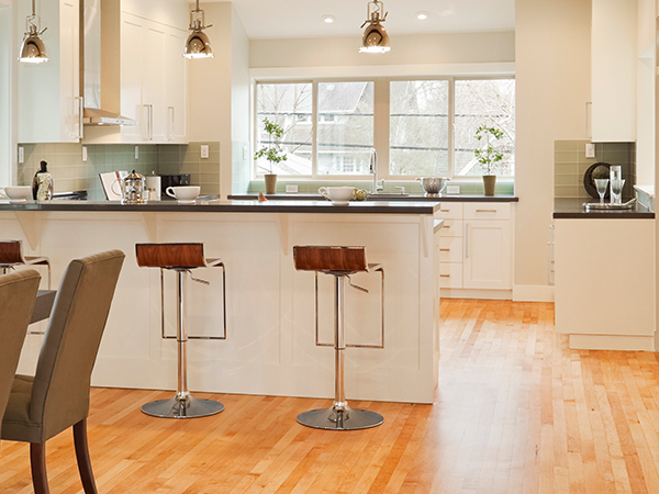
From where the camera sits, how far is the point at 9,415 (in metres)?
2.96

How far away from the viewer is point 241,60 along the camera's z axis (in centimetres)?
895

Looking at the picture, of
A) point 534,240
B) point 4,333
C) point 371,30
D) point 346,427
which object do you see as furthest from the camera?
point 534,240

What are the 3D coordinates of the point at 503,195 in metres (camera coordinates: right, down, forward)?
(1.39, -0.41, 8.57)

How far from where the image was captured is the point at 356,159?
949 centimetres

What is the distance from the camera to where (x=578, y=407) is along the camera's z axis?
4855mm

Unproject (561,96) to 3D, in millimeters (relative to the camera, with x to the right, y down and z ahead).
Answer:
(1782, -1166, 8235)

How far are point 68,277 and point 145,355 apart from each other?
2.26 meters

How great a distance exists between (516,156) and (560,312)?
2185 millimetres

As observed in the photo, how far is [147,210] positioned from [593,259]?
2.78m

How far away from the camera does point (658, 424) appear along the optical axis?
179 inches

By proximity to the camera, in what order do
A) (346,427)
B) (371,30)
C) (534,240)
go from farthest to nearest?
(534,240) → (371,30) → (346,427)

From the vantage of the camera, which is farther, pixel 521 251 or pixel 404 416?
pixel 521 251

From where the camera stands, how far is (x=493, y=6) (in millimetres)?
8365

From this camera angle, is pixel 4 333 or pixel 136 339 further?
pixel 136 339

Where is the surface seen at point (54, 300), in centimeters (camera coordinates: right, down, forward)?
(-88, 17, 327)

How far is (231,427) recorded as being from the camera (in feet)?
14.4

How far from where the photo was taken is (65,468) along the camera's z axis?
3702 millimetres

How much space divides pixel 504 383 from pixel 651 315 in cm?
137

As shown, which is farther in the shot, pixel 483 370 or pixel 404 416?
pixel 483 370

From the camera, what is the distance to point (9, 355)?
2.54 m

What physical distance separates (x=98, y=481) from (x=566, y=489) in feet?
5.26

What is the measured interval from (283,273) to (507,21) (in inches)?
179
